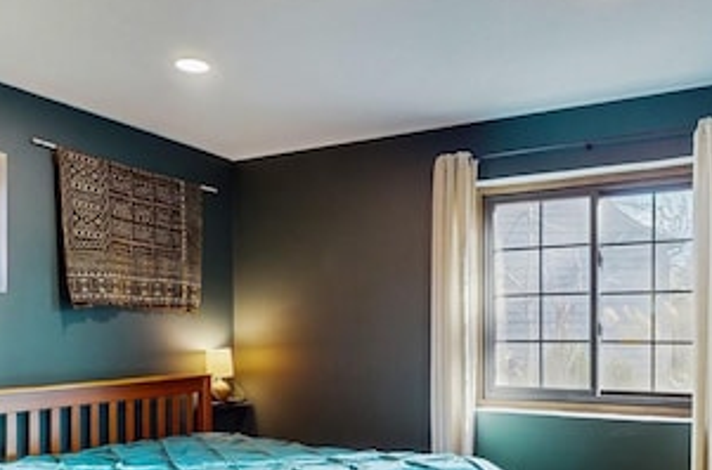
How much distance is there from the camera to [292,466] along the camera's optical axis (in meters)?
3.12

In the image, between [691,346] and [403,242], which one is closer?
[691,346]

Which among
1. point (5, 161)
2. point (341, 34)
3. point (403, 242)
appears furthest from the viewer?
point (403, 242)

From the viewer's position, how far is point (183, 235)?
4.42 metres

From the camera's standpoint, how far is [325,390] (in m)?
4.43

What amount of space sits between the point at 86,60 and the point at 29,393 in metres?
1.60

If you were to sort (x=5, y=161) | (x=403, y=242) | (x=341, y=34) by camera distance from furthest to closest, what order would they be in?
(x=403, y=242) → (x=5, y=161) → (x=341, y=34)

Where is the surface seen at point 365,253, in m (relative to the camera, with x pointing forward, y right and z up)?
(4.42, 0.06, -0.14)

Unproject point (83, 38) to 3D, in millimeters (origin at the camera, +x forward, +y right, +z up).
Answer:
(3023, -1138, 799)

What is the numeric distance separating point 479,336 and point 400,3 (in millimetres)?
1989

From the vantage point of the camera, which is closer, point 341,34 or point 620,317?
point 341,34

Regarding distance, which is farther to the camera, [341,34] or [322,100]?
[322,100]

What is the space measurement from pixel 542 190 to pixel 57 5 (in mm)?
2622

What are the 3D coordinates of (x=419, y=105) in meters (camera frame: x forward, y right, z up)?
(3.86, 0.35, 0.68)

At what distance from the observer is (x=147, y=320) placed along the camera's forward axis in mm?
4175

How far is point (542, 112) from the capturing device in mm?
3957

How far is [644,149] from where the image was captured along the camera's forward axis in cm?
370

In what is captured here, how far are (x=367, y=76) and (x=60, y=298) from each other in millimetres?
1985

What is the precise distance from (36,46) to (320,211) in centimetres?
201

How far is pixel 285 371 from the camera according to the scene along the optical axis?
461cm

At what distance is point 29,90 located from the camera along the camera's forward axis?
363cm

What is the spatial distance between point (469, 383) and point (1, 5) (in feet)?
9.39

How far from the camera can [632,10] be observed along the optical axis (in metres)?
2.77
